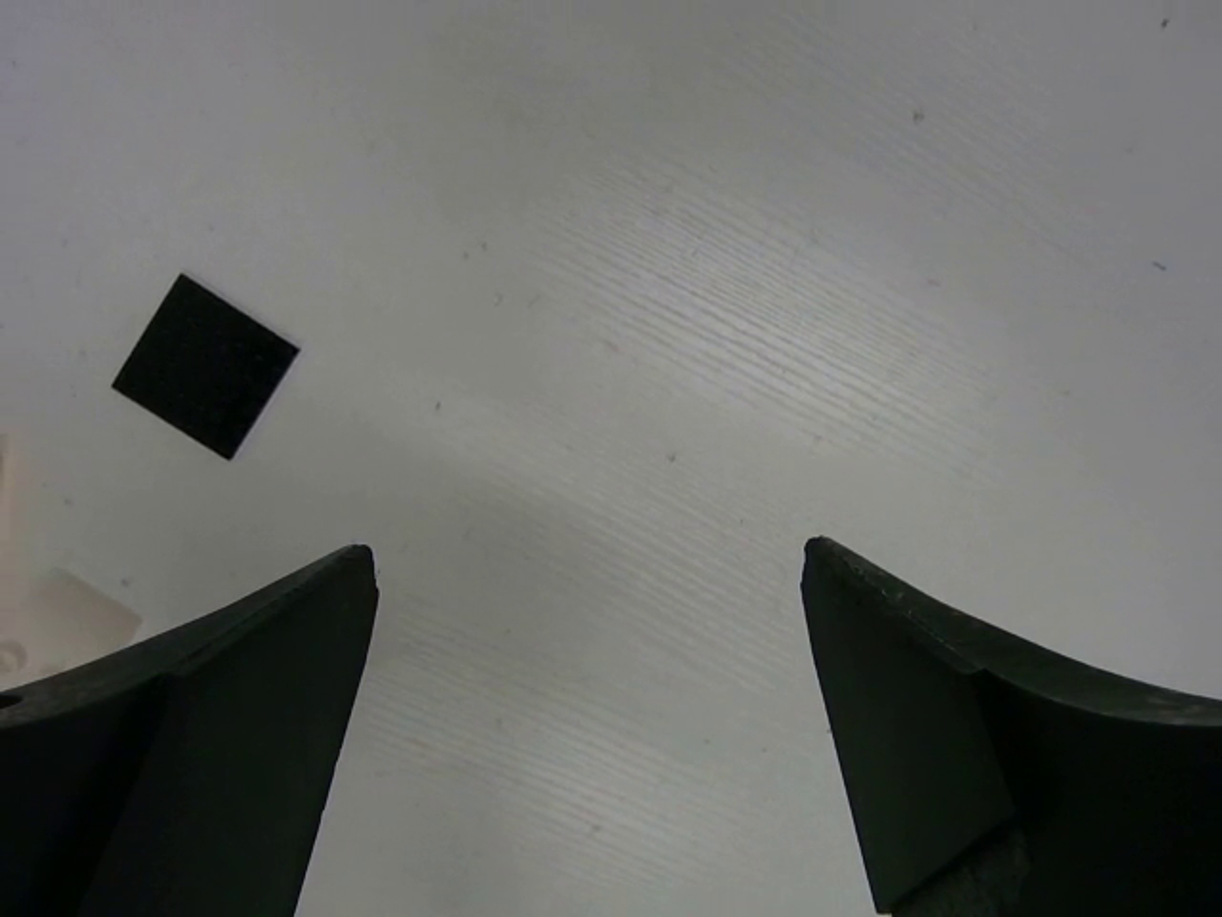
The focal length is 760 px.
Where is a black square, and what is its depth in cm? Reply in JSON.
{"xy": [205, 367], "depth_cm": 26.4}
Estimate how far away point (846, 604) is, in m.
0.121
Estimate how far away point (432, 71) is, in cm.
26.0
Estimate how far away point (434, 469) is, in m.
0.274
